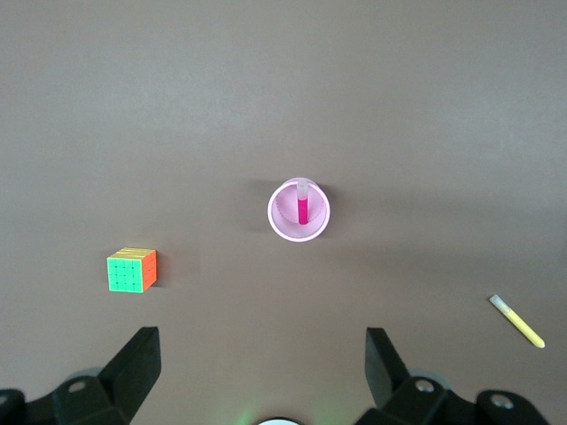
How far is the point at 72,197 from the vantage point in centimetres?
63.0

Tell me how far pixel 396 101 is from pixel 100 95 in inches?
19.45

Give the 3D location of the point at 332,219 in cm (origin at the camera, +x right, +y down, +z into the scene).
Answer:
(8.5, 1.3, 60.6)

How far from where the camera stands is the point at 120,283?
0.593 meters

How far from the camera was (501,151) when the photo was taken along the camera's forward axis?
56.6 centimetres

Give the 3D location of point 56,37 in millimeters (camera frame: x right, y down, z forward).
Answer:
(-375, -289, 580)

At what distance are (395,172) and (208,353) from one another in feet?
1.585

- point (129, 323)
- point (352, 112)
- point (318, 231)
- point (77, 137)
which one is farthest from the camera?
point (129, 323)

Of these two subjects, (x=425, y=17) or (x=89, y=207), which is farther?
(x=89, y=207)

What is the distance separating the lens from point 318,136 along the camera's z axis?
58.2 centimetres

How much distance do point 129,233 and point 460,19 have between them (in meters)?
0.652

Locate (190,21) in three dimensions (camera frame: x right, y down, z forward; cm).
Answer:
(-15.0, -30.7, 56.2)

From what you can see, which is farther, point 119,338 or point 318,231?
point 119,338

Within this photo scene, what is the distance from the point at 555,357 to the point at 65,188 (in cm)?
94.0

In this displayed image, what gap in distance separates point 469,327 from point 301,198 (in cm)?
40.4

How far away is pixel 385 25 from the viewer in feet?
1.785

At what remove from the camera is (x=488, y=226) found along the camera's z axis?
590mm

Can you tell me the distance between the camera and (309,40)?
55.6 centimetres

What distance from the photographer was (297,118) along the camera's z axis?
0.580m

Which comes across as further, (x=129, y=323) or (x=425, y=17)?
(x=129, y=323)

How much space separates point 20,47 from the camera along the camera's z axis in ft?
1.925

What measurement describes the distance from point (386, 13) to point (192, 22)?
1.004 ft

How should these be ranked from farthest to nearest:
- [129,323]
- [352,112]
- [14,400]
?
[129,323]
[352,112]
[14,400]
